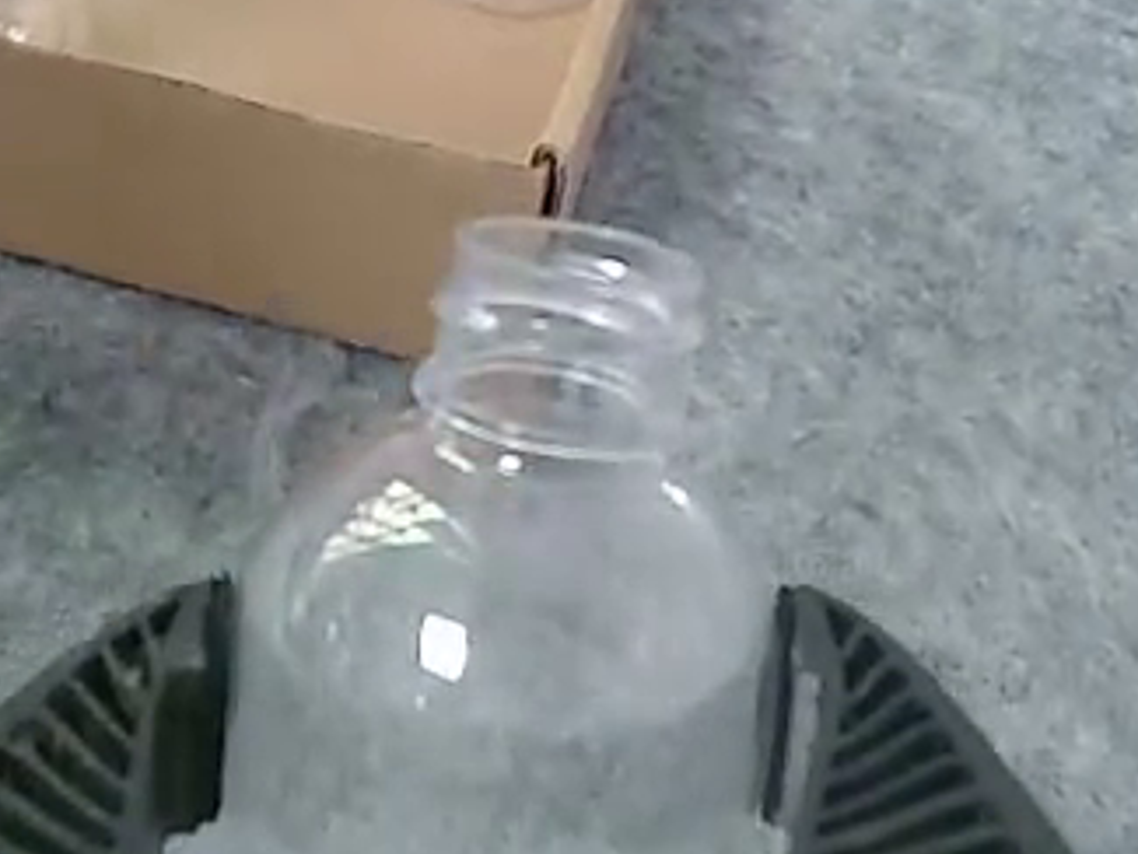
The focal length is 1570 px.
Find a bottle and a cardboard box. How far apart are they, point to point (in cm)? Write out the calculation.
Bottle: at (439, 687), depth ~ 11.9 cm
Cardboard box: at (274, 131), depth ~ 24.3 cm
Gap across the image ~ 6.2 cm
Depth gap = 24.3 - 11.9 = 12.4 cm
Distance = sqrt(gap across the image**2 + depth gap**2) = sqrt(6.2**2 + 12.4**2) = 13.9 cm
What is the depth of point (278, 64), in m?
0.305
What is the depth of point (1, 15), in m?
0.302
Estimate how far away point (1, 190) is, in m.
0.260
